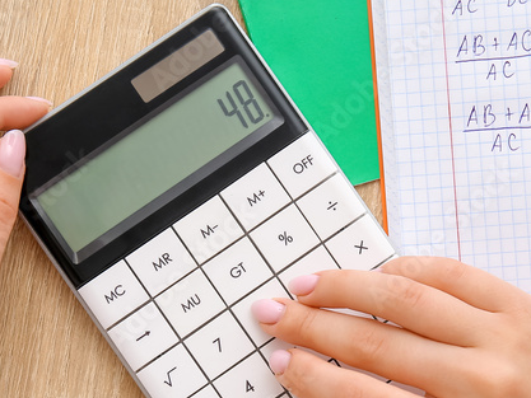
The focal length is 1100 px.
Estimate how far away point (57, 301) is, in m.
0.40
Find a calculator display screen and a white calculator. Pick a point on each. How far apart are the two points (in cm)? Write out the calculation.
Calculator display screen: at (154, 157), depth ~ 39.1 cm
White calculator: at (200, 249), depth ~ 39.0 cm
Difference across the image ~ 3.7 cm
Depth difference = 39.1 - 39.0 = 0.1 cm
Straight-line distance = sqrt(difference across the image**2 + depth difference**2) = sqrt(3.7**2 + 0.1**2) = 3.7 cm
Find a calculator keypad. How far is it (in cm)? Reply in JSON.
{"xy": [222, 335], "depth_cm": 38.9}
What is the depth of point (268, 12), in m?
0.41
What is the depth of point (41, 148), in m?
0.39
